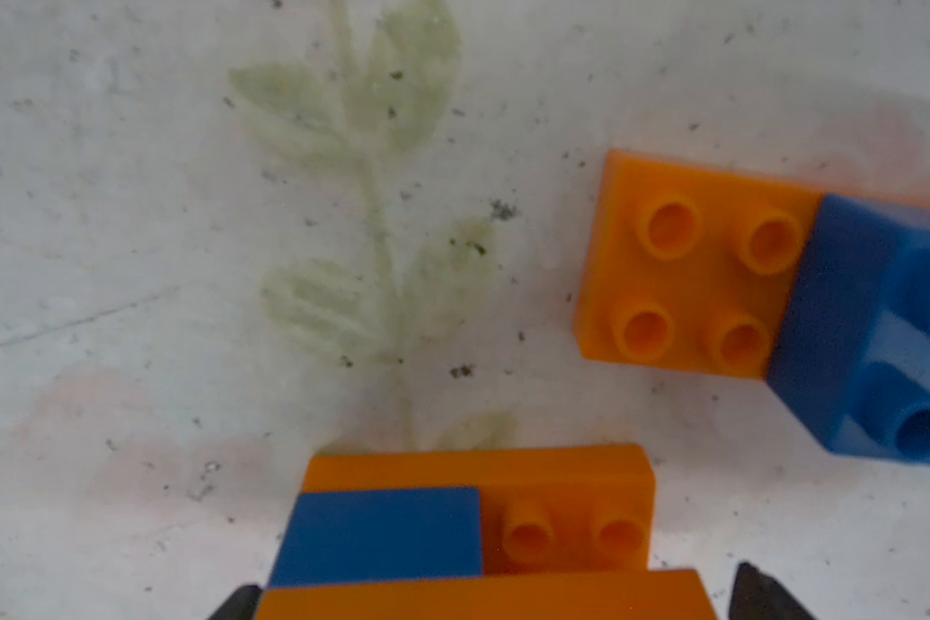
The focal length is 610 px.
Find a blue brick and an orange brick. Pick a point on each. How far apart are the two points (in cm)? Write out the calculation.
Blue brick: at (396, 535), depth ≈ 9.7 cm
Orange brick: at (696, 234), depth ≈ 9.0 cm
Gap across the image ≈ 6.4 cm
Depth gap = 9.7 - 9.0 = 0.7 cm
Total distance = √(gap across the image² + depth gap²) = √(6.4² + 0.7²) = 6.4 cm
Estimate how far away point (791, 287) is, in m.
0.10
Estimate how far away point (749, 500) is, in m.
0.12
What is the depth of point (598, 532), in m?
0.11
